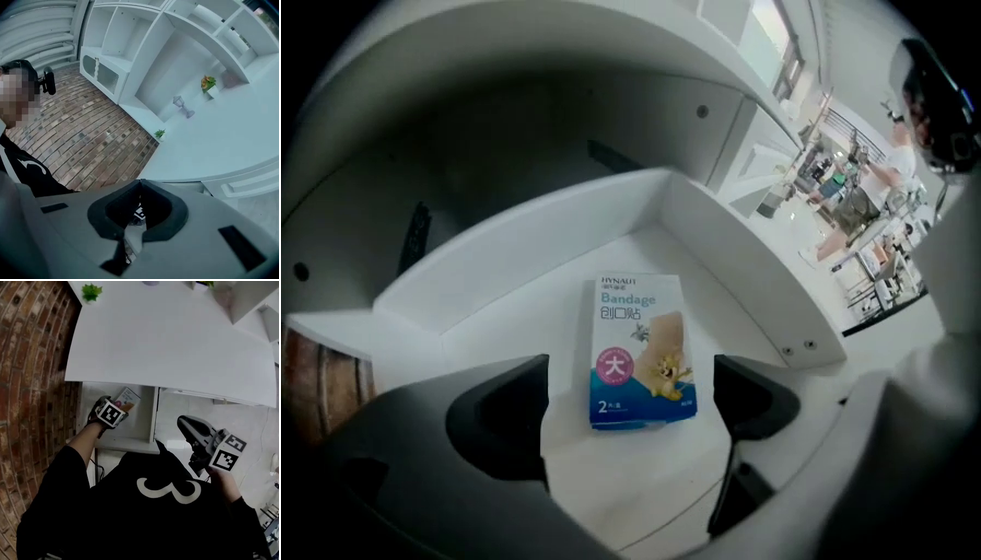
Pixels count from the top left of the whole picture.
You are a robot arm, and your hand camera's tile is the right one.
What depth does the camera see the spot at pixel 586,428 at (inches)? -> 4.7 inches
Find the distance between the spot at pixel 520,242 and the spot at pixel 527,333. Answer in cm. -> 10.1 centimeters
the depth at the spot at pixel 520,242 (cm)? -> 15.4 centimeters
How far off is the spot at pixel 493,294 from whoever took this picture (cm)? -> 16.8 centimeters
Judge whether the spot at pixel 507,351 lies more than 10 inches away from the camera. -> no
